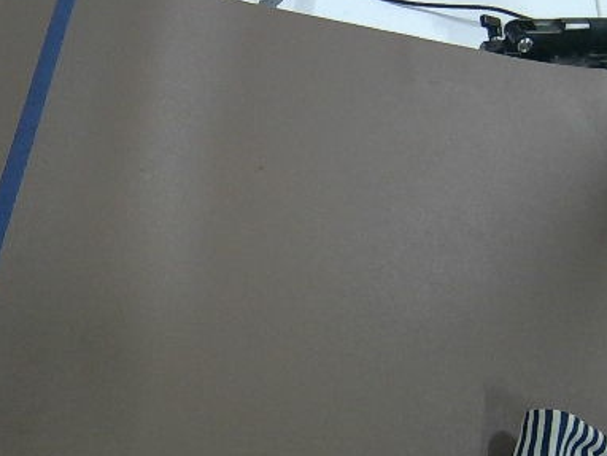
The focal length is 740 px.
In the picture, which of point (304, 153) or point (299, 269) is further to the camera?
point (304, 153)

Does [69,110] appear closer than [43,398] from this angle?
No

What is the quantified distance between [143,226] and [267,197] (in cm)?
6.6

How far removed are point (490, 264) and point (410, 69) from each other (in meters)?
0.131

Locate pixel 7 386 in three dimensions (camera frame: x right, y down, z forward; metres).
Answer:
(-0.126, 0.068, 0.303)

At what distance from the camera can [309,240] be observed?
0.374 meters

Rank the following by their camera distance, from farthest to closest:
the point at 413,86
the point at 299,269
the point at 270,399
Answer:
the point at 413,86 > the point at 299,269 > the point at 270,399

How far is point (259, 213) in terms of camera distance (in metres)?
0.376

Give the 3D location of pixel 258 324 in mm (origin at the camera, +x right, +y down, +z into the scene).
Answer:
(-21, 45, 344)

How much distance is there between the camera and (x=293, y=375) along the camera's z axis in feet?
1.100

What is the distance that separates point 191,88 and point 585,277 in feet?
0.763

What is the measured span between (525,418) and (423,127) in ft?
0.557

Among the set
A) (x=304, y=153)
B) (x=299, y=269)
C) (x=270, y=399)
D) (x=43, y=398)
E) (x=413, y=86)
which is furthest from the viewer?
(x=413, y=86)

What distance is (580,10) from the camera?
68.4cm

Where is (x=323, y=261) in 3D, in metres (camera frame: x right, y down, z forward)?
(0.010, 0.017, 0.370)

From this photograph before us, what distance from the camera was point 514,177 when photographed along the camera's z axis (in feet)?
1.393

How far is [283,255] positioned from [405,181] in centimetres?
8.5

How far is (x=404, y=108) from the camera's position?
43.2 cm

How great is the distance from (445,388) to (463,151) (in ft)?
0.466

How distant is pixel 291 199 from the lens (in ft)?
1.261

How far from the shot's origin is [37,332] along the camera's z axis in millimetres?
318

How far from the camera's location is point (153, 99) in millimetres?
397

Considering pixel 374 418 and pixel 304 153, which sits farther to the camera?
pixel 304 153
